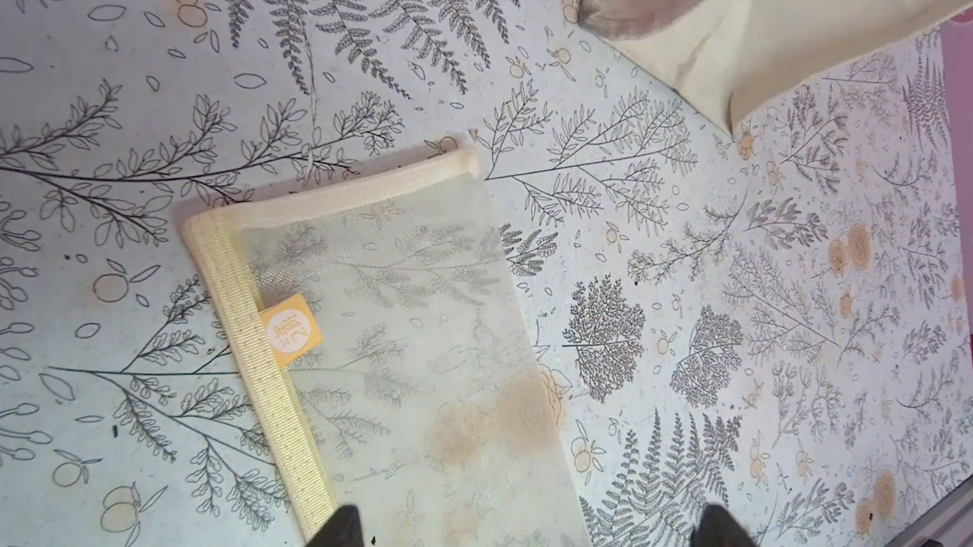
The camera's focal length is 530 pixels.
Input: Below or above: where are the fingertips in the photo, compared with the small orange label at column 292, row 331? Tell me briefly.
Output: The fingertips appear below the small orange label at column 292, row 331 in the photo.
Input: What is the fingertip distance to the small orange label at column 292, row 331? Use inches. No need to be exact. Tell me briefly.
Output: Around 5 inches to the small orange label at column 292, row 331.
